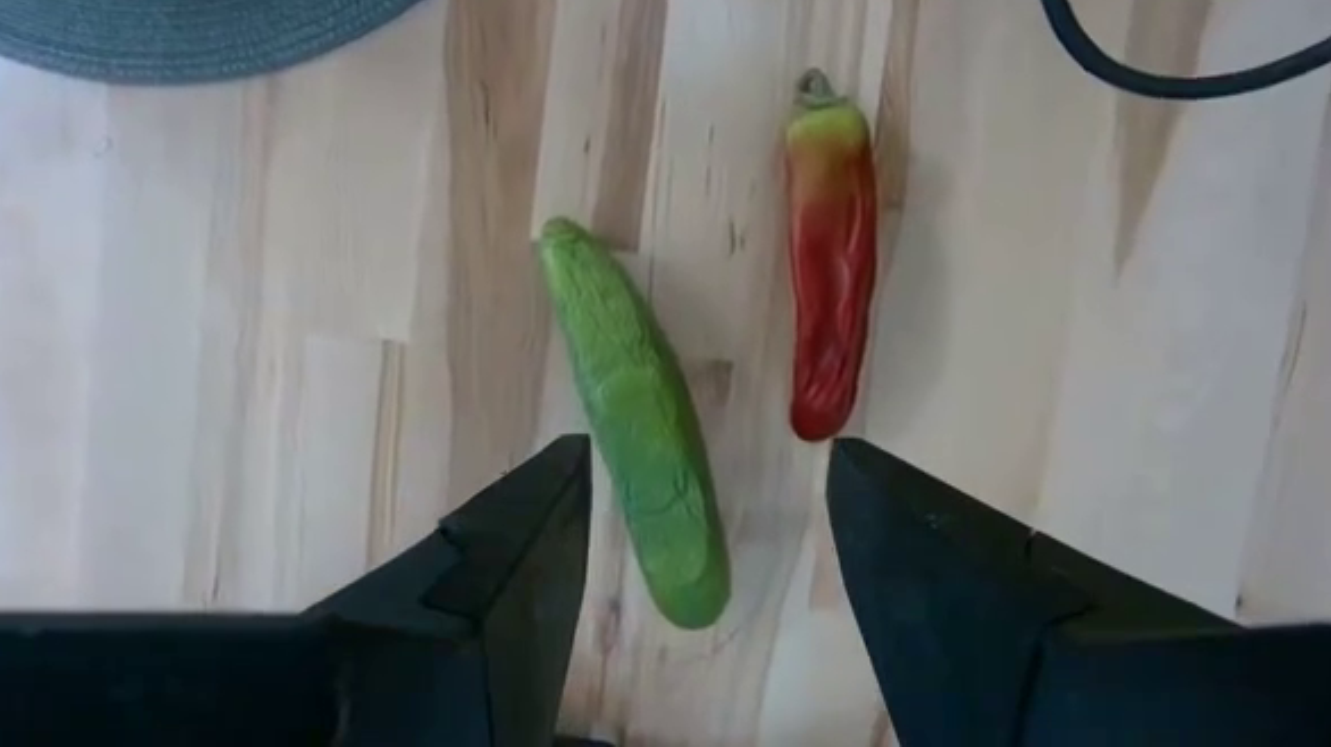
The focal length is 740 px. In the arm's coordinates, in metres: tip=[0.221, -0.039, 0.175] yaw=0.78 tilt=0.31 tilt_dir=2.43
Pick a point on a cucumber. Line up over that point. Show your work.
Cucumber: at (634, 416)
Where the gripper would land: (694, 372)
Gap right in the picture ≈ -0.023 m
Gap up in the picture ≈ -0.014 m
Picture right, in the arm's axes = (cos(yaw), sin(yaw)) = (cos(0.78), sin(0.78)) = (0.711, 0.703)
Picture up, in the arm's axes = (-sin(yaw), cos(yaw)) = (-0.703, 0.711)
Move = gap right × picture right + gap up × picture up = -0.023 × (0.711, 0.703) + (-0.014) × (-0.703, 0.711) = (-0.007, -0.026) m
Target = tip + move = (0.221, -0.039) + (-0.007, -0.026) = (0.214, -0.065) m
Distance to move = √((-0.007)² + (-0.026)²) = 0.027 m
Lined up already (within 0.02 m)? 0.027 ≥ 0.02, so no
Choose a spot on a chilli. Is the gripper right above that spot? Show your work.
Chilli: at (827, 253)
Where the gripper would land: (694, 372)
Gap right in the picture ≈ 0.047 m
Gap up in the picture ≈ 0.045 m
Picture right, in the arm's axes = (cos(yaw), sin(yaw)) = (cos(0.78), sin(0.78)) = (0.711, 0.703)
Picture up, in the arm's axes = (-sin(yaw), cos(yaw)) = (-0.703, 0.711)
Move = gap right × picture right + gap up × picture up = 0.047 × (0.711, 0.703) + 0.045 × (-0.703, 0.711) = (0.002, 0.065) m
Target = tip + move = (0.221, -0.039) + (0.002, 0.065) = (0.223, 0.026) m
Distance to move = √(0.002² + 0.065²) = 0.065 m
Lined up (within 0.02 m)? 0.065 ≥ 0.02, so no
